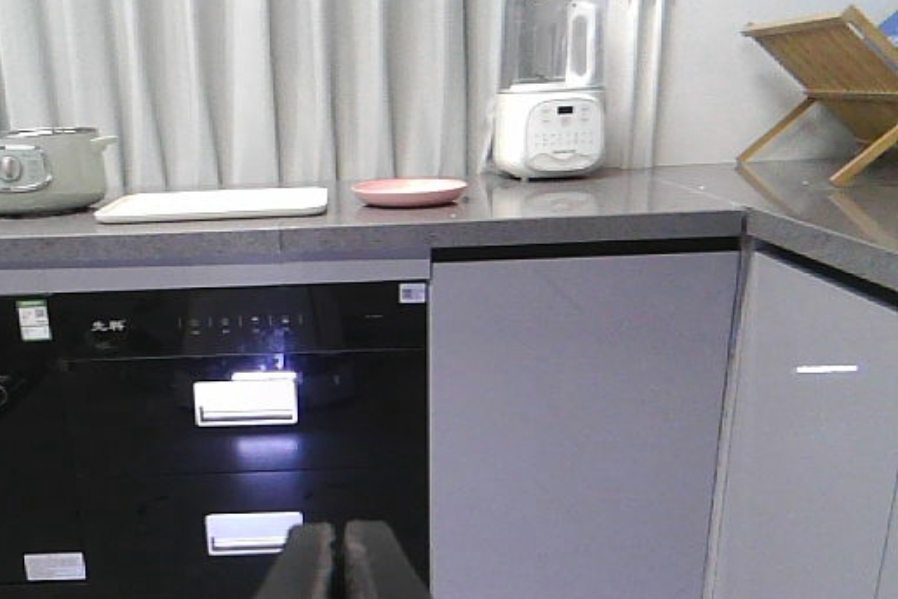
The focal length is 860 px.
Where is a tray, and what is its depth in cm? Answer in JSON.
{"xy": [211, 204], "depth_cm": 145.4}
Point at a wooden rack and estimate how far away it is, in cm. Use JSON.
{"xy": [829, 86], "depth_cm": 160.6}
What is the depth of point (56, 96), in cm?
186.0
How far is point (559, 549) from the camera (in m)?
1.458
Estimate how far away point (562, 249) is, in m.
1.282
